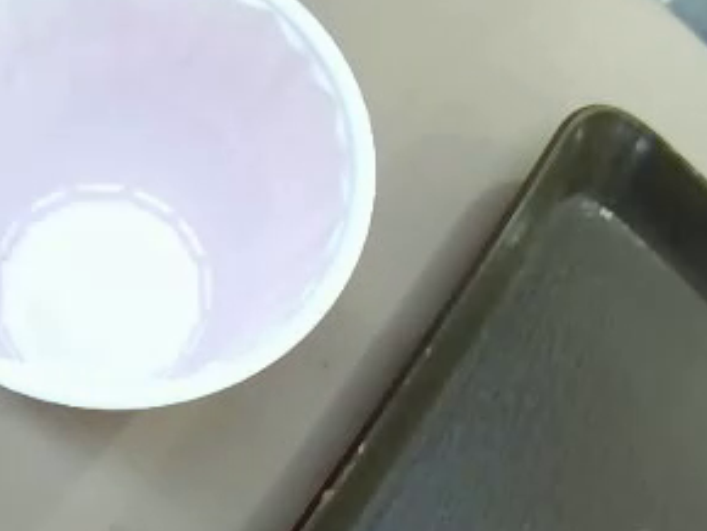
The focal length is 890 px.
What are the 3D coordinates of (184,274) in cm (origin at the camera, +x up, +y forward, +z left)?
(-0.2, 22.2, 4.2)

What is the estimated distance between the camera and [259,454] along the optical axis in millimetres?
225

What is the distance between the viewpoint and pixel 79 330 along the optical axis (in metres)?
0.213

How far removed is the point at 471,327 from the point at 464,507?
0.051 metres

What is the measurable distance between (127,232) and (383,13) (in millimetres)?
120

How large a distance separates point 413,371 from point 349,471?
3.2cm

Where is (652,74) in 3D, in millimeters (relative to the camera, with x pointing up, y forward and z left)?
(68, 299, -106)

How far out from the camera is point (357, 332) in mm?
243

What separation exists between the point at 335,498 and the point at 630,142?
0.146 metres

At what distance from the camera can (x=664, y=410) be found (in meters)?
0.265

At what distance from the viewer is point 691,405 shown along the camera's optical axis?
0.877 feet

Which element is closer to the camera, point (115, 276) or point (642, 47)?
point (115, 276)

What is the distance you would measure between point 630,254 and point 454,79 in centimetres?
7.8

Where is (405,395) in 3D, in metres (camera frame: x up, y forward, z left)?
(-0.034, 0.234, -0.014)

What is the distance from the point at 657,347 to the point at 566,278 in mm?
36

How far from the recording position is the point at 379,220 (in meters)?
0.259

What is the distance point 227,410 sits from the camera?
22.7 centimetres

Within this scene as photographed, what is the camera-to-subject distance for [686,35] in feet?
1.017

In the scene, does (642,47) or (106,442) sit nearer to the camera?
(106,442)

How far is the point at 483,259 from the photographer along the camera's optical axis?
0.809ft
